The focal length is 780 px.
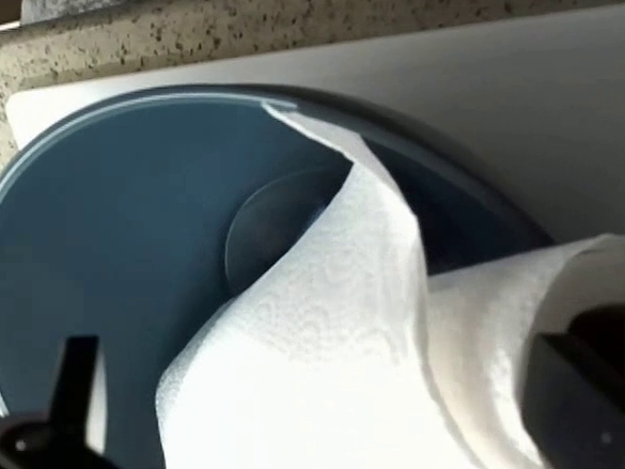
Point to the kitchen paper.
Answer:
(488,322)

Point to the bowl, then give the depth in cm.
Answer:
(90, 258), 37.1 cm

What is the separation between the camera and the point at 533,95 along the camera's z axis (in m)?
0.356

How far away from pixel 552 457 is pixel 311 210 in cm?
26.6

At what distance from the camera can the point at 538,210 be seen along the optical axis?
379 mm

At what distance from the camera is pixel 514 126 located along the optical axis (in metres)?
0.364

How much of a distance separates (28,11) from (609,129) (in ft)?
1.184

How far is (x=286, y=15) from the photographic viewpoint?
1.239 feet

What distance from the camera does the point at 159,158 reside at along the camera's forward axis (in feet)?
1.145

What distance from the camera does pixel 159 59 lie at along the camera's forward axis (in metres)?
0.410

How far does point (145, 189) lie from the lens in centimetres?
36.3

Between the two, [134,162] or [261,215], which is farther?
[261,215]

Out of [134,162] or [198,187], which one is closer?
[134,162]

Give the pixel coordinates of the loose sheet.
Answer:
(341, 309)

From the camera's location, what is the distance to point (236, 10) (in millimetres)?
385

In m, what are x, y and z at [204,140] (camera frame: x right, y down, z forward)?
(-0.048, -0.042, 0.351)

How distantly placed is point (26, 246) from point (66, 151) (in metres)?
0.065

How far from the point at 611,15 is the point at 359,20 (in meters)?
0.100

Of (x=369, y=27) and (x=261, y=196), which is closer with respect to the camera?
(x=369, y=27)

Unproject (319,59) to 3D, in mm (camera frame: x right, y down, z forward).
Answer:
(2, -81, 378)
